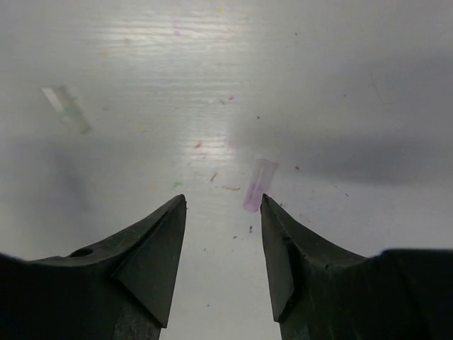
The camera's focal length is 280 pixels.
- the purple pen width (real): 0.6 inches
